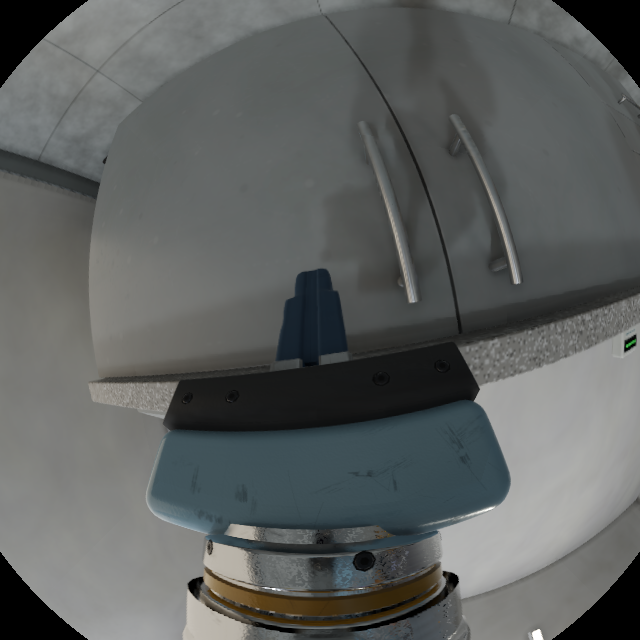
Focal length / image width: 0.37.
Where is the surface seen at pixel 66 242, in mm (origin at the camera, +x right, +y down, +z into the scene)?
(-976, -298, 503)

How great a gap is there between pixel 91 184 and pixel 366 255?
1.232 metres

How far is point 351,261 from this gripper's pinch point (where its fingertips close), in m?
0.073

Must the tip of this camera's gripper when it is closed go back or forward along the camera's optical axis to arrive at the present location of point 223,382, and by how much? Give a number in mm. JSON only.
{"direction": "back", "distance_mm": 82}

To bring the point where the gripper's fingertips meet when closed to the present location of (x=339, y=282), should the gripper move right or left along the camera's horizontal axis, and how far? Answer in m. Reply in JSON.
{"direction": "right", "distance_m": 0.020}

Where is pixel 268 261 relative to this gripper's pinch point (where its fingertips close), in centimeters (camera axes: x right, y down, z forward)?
(-4.9, -3.8, 7.5)

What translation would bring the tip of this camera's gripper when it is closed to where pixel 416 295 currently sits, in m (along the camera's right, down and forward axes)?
(0.070, 0.003, 0.005)

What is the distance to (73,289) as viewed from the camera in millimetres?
548

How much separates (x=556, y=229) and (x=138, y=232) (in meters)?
0.558

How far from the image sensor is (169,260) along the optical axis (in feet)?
0.851

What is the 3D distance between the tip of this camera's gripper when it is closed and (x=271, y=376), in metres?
0.092

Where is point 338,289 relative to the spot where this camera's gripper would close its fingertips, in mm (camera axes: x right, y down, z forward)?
(19, -8, 61)

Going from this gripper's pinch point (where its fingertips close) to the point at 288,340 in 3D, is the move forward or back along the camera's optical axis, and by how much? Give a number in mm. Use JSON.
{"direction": "back", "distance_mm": 57}

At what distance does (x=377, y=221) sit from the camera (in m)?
0.203

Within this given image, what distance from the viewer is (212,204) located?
0.242 m

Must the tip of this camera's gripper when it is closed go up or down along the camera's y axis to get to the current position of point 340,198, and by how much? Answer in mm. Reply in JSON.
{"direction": "up", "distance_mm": 98}

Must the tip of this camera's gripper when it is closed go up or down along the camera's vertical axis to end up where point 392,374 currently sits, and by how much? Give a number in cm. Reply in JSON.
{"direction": "down", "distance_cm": 3.5}

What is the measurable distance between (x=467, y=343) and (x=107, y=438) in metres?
1.117

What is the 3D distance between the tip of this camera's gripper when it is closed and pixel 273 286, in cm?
8.7

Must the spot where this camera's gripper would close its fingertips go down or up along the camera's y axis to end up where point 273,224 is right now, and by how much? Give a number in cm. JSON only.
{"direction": "up", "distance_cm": 7.7}
